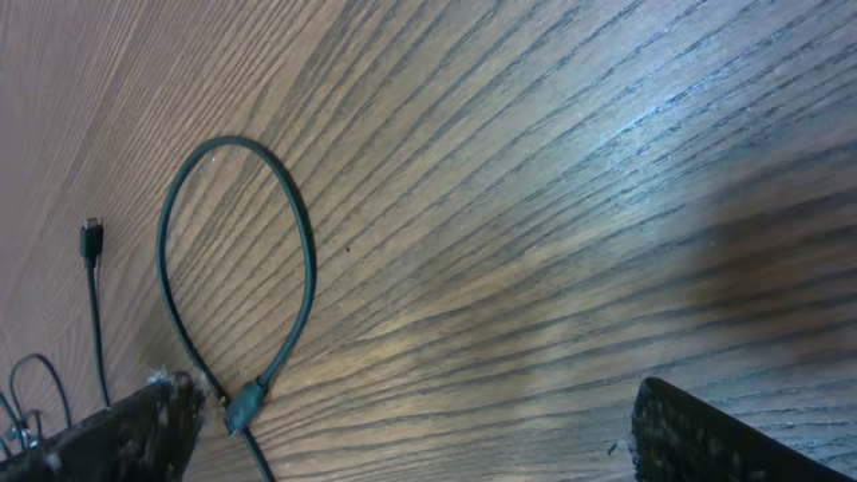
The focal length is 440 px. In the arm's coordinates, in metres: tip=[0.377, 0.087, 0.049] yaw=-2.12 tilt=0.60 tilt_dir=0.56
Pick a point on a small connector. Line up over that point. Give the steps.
Small connector: at (90, 229)
Spot straight below the gripper: (517, 318)
Offset right in the image ≈ -0.315 m
Offset up in the image ≈ 0.003 m
Image right, in the arm's axes = (cos(yaw), sin(yaw)) = (cos(-2.12), sin(-2.12)) = (-0.522, -0.853)
Image up, in the arm's axes = (-sin(yaw), cos(yaw)) = (0.853, -0.522)
Move = offset right * image right + offset up * image up = -0.315 * (-0.522, -0.853) + 0.003 * (0.853, -0.522) = (0.167, 0.267) m
New position = tip + move = (0.377, 0.087) + (0.167, 0.267) = (0.544, 0.354) m
Length of the move = sqrt(0.167^2 + 0.267^2) = 0.315 m
Lined up before moving (within 0.02 m)? 0.315 >= 0.02, so no
